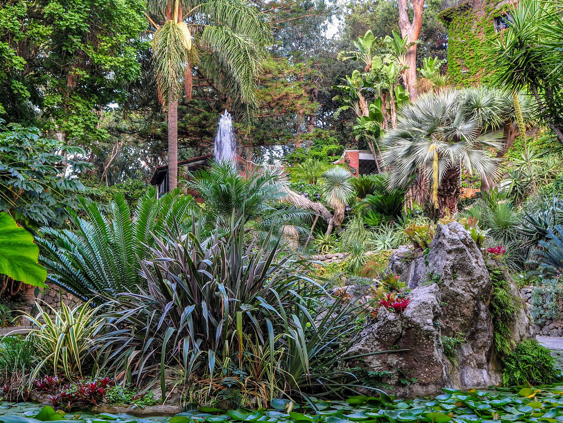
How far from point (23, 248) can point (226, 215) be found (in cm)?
774

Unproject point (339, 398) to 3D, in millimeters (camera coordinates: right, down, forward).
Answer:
(461, 1484, 3975)

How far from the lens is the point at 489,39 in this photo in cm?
921

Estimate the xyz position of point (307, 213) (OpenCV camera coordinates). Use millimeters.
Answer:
(854, 59, 16308)

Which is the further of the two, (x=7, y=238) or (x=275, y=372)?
(x=275, y=372)

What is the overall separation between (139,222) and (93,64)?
869cm

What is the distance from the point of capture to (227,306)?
366 centimetres

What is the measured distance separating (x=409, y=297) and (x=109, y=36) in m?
11.6

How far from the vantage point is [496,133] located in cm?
1435

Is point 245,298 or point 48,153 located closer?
point 245,298

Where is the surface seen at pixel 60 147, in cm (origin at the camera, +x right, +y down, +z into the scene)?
(-451, -129, 1050)

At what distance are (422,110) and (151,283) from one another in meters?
11.6

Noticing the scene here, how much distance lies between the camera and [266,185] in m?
10.6

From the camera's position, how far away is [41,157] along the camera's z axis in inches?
370

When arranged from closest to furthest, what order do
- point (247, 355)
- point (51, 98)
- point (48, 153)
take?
point (247, 355), point (48, 153), point (51, 98)

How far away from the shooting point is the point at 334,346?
439 centimetres

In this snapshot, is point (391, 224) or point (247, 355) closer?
point (247, 355)

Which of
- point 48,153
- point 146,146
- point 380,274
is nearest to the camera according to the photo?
point 380,274

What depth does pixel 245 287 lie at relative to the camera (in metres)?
4.04

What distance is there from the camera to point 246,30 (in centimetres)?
1729

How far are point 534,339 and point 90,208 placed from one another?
5.26 metres

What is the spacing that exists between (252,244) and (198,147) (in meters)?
23.2

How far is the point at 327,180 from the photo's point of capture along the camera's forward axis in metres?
18.0
